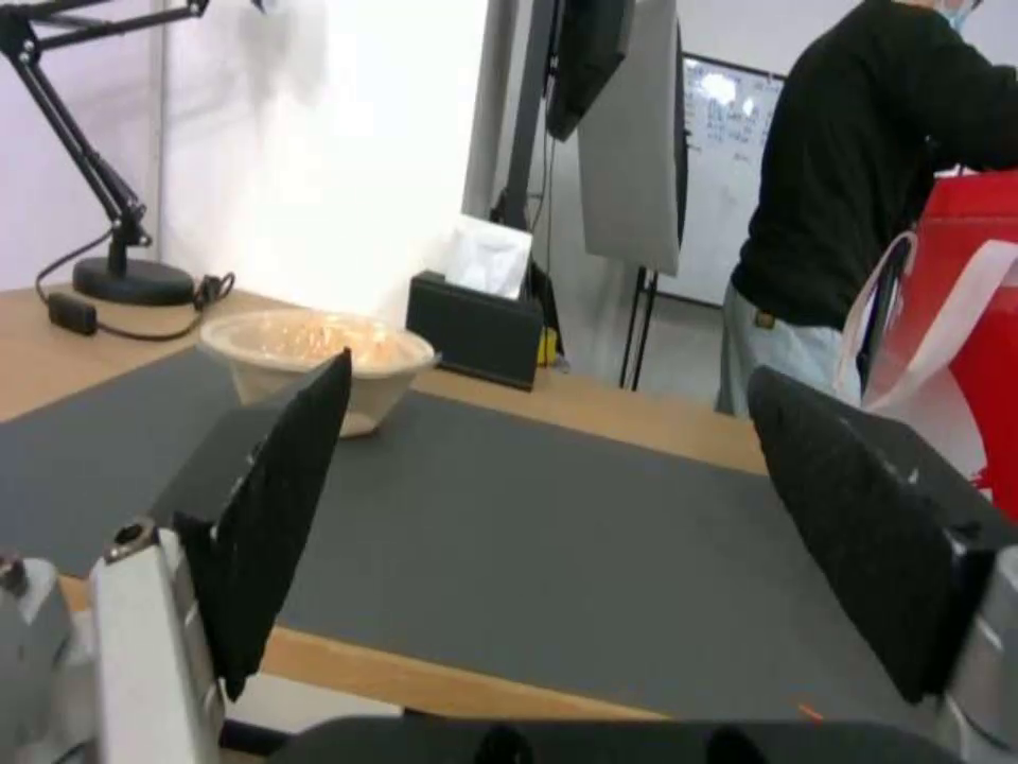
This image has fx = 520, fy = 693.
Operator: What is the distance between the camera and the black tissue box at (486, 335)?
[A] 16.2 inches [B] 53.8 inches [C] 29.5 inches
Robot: C
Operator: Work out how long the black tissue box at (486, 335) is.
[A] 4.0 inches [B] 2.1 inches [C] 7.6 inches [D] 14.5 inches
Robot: C
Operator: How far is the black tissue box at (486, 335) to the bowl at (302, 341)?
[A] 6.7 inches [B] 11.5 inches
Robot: B
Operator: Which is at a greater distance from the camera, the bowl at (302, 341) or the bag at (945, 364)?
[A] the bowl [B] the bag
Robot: A
